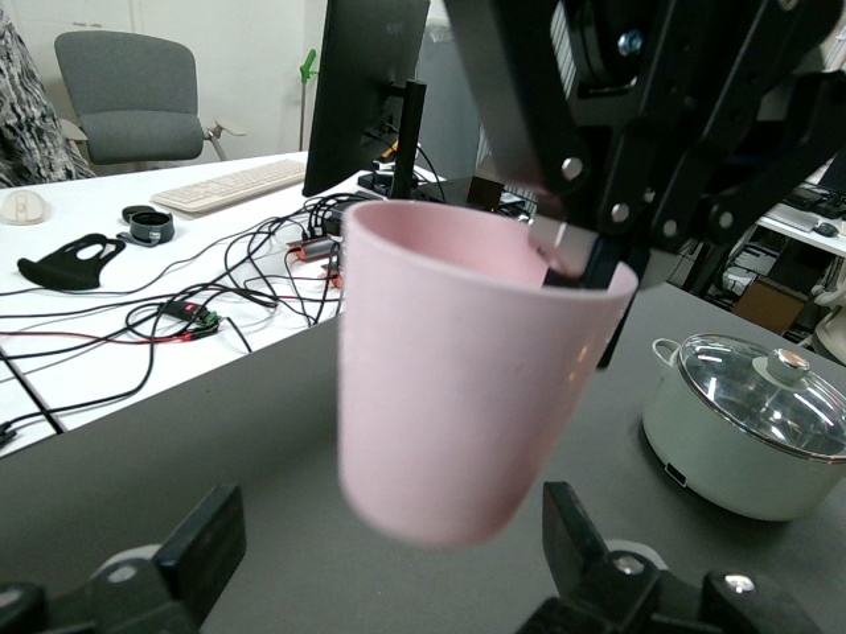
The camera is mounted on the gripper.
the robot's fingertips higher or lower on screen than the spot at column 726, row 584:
higher
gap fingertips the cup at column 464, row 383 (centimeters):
4.9
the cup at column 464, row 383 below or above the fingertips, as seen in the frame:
above
